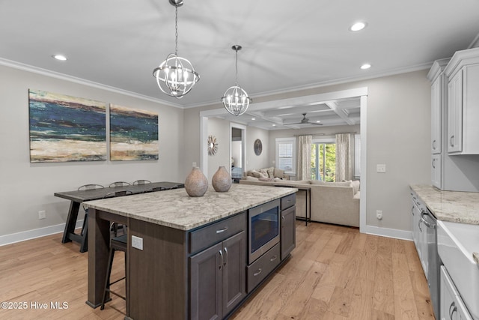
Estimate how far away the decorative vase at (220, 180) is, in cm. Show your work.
Edge pixels: (221, 165), (221, 192)
Real size ≈ 29.3 cm
Size in pixels = 192 − 165 = 27 px
Focal length ≈ 240 px
Depth = focal length × real size / size in pixels = 240 × 29.3 / 27 = 260.4 cm
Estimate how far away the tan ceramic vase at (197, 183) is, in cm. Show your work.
Edge pixels: (195, 166), (195, 197)
Real size ≈ 30.6 cm
Size in pixels = 197 − 166 = 31 px
Depth = focal length × real size / size in pixels = 240 × 30.6 / 31 = 236.9 cm
